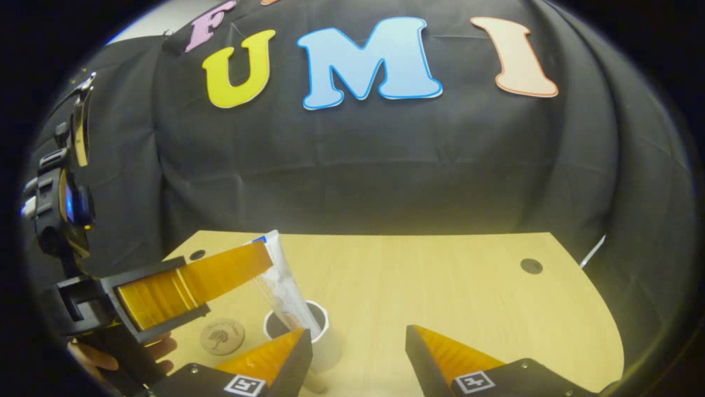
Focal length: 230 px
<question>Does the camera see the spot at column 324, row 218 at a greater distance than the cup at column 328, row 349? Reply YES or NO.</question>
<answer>YES</answer>
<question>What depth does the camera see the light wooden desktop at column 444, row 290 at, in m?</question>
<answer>Maybe 0.348m.</answer>
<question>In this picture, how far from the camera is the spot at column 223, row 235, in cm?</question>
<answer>Roughly 65.0cm from the viewpoint.</answer>
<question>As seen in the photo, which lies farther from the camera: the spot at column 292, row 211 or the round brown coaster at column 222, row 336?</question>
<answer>That's the spot at column 292, row 211.</answer>
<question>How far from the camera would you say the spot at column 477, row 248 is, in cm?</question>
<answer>Somewhere near 45.2cm.</answer>
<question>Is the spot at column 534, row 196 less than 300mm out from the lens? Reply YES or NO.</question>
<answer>NO</answer>
